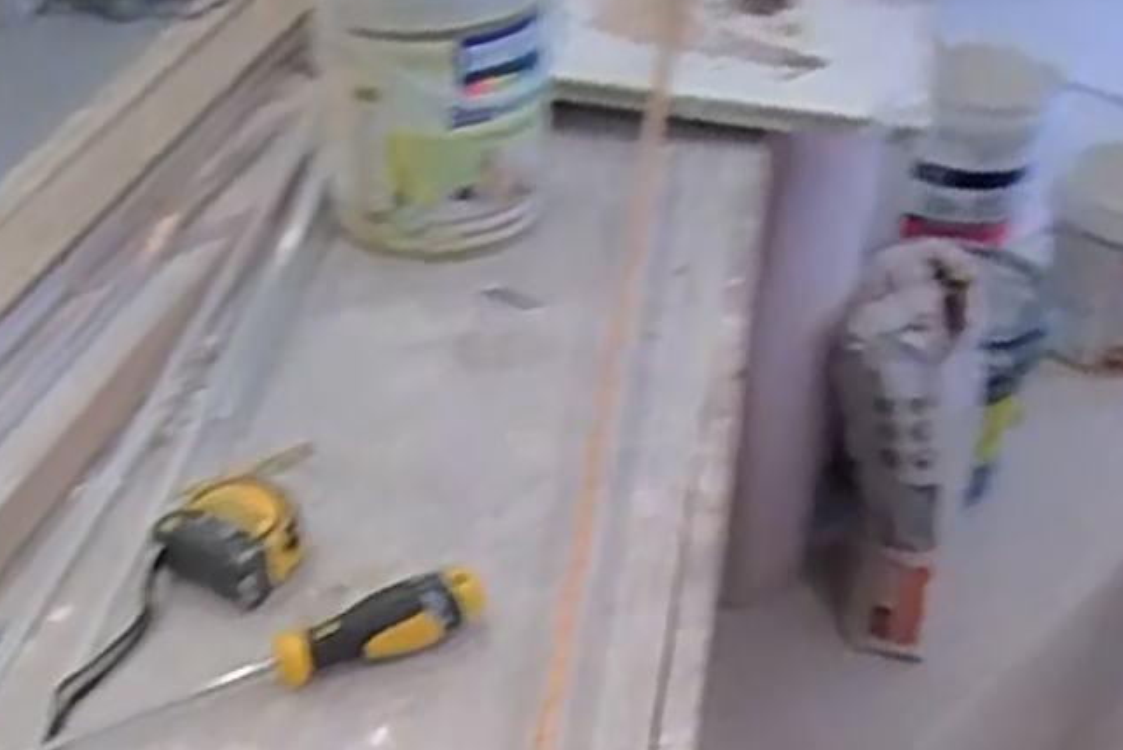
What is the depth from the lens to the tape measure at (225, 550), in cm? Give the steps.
Opposite edges: (150, 540), (302, 540)
Real size parallel to the image plane: about 8.3 cm
Size in the image = 302 - 150 = 152 px
Focal length: about 1320 px
Depth = focal length * real size / size in the image = 1320 * 8.3 / 152 = 72.1 cm
